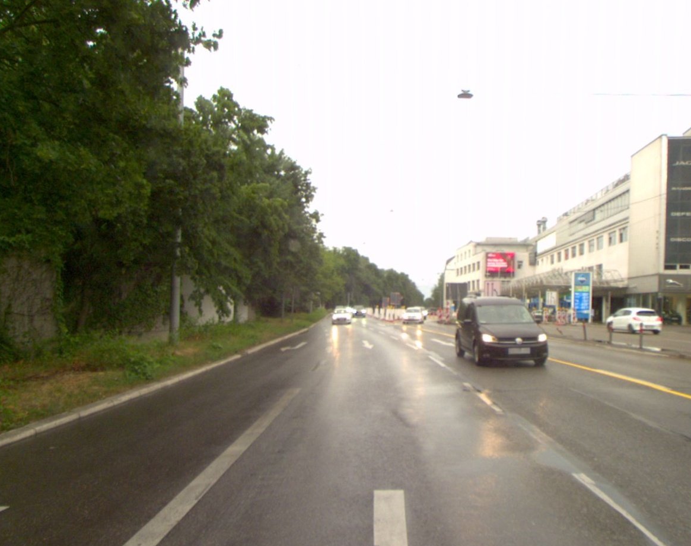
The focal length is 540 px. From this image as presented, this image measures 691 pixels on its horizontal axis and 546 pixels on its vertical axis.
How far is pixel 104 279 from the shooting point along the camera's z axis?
52.8 feet

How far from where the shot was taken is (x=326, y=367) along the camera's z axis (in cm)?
1538

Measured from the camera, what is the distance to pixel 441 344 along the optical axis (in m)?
22.0

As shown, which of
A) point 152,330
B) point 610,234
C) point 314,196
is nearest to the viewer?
point 152,330

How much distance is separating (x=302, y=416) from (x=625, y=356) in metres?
12.0

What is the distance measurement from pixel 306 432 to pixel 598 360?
434 inches

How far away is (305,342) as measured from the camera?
84.6 feet

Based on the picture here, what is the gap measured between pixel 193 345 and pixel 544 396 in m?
13.9

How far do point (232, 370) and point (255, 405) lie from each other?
18.7ft

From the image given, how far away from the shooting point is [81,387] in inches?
418

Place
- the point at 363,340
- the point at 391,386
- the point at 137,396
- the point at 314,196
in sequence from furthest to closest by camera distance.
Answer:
the point at 314,196 > the point at 363,340 > the point at 391,386 > the point at 137,396

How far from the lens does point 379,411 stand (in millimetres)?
8538

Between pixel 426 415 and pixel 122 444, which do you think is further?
pixel 426 415

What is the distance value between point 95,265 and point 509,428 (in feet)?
46.2

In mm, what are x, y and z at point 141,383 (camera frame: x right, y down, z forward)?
(-4300, 2364, 11497)

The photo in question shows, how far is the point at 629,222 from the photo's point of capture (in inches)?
2469

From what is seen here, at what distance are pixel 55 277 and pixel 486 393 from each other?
1096cm

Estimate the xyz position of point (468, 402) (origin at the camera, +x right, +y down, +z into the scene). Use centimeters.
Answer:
(212, 222, 894)

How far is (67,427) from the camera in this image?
816cm

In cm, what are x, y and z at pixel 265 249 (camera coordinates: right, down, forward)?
(-443, -121, 3079)

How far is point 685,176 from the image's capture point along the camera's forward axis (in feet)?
174

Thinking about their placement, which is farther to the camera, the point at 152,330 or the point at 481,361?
the point at 152,330
